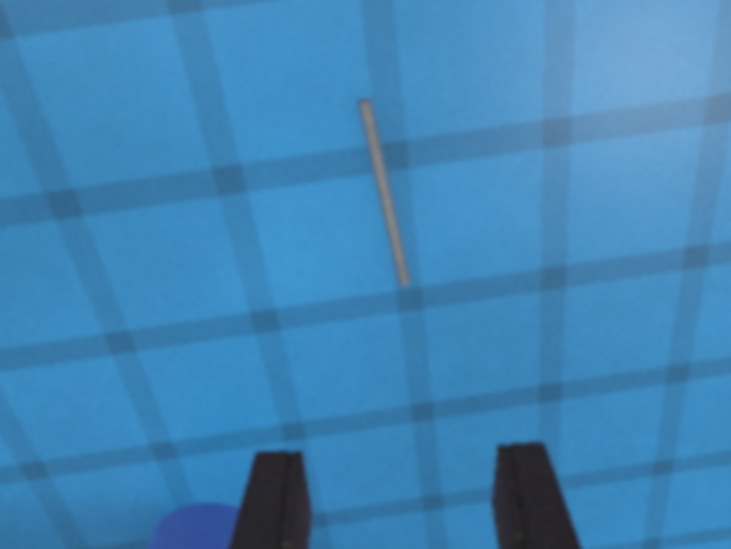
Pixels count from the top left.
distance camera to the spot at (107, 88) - 21.0 cm
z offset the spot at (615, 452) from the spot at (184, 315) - 4.4 cm
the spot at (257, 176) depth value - 22.4 cm
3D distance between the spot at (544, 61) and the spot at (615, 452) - 16.5 cm
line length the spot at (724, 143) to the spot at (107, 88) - 19.0 cm
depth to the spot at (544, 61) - 21.4 cm
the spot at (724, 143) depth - 22.9 cm
